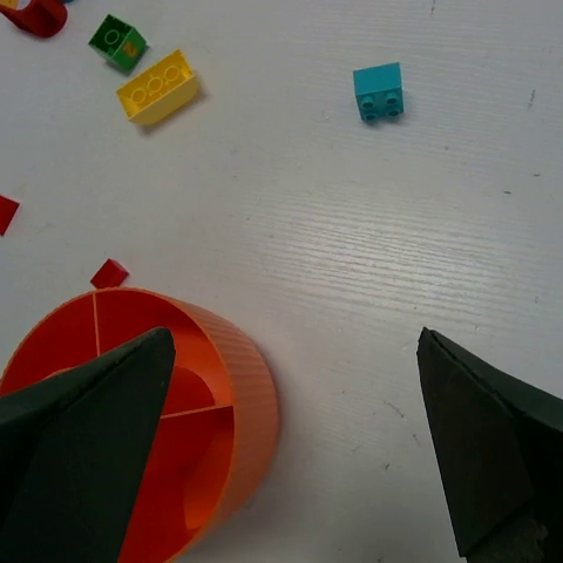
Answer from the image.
**Would cropping away the right half of this picture keep the green brick @ (x=117, y=41) in view?**
Yes

**From the camera's view, which way would the green brick @ (x=117, y=41) have to be slid to move it away from the gripper, right or left?**
Left

